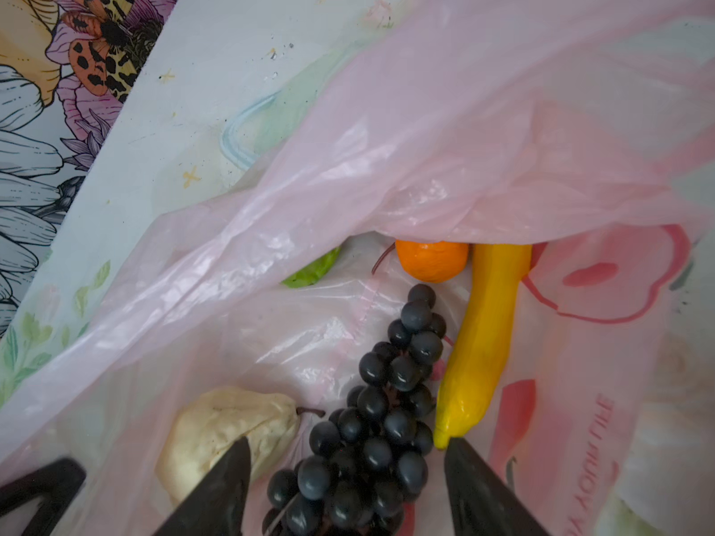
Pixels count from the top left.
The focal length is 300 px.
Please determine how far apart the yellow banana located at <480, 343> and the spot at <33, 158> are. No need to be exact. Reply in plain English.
That's roughly 52cm.

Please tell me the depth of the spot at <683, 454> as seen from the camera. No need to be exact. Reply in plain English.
16cm.

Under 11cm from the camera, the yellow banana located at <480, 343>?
no

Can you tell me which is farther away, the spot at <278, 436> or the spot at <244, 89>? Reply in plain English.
The spot at <244, 89> is the farther one.

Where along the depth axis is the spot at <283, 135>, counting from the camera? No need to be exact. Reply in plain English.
It's 28cm away.

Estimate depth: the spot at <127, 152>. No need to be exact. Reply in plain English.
The depth is 34cm.

